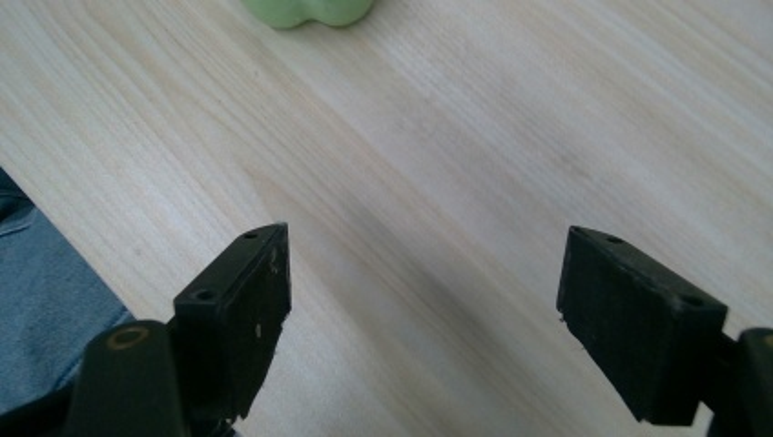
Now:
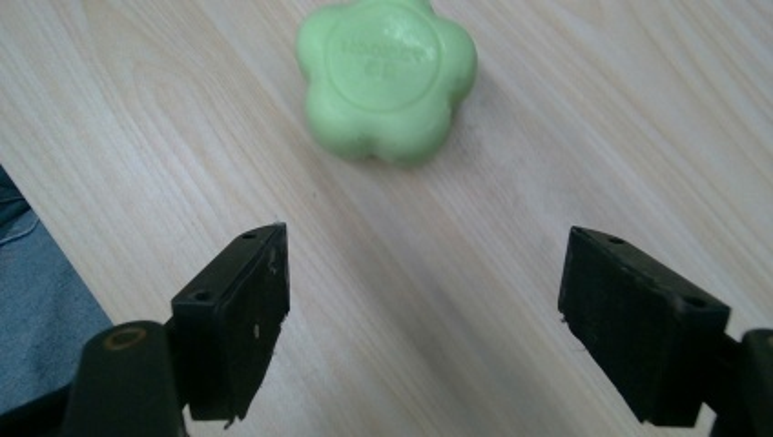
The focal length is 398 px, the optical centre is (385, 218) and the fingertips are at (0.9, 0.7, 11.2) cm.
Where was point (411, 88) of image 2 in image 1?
out of view
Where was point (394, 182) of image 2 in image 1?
[337, 48]
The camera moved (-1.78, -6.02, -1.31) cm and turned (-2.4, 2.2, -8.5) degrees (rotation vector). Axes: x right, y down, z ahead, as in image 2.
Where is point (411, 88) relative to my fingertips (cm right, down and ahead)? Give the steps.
In image 1: out of view, so can't triangulate
Estimated depth ≈ 12.8 cm
Right of the camera = (x − centre x) × depth / focal length = (411 − 385) × 12.8 / 398 = 0.8 cm
Down from the camera = (y − centre y) × depth / focal length = (88 − 218) × 12.8 / 398 = -4.2 cm
Offset = (right, down, depth) − fingertips = (0.8, -4.2, 12.8) − (0.9, 0.7, 11.2) = (-0.1, -4.9, 1.6) cm
Between the fingers? no
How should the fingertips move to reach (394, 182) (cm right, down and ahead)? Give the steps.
In image 1: (337, 48)
Lens distortion: small
Without the rotation = (337, 48) rotated by (2.4, -2.2, 8.5) degrees = (348, 21)
Parallax in y = 21 − 182 = -161 px
Pixels from centre = 21 − 218 = -197 px
Depth = (focal length × move down − pixels from centre × move ahead) / parallax = (398 × (-6.02) − (-197) × (-1.31)) / (-161) = (-2395.96 − 258.07) / (-161) = -2654.03 / (-161) = 16.5 cm
Right of the camera = (x − centre x) × depth / focal length = (394 − 385) × 16.5 / 398 = 0.4 cm
Down from the camera = (y − centre y) × depth / focal length = (182 − 218) × 16.5 / 398 = -1.5 cm
Offset = (right, down, depth) − fingertips = (0.4, -1.5, 16.5) − (0.9, 0.7, 11.2) = (-0.5, -2.2, 5.3) cm
Between the fingers? no
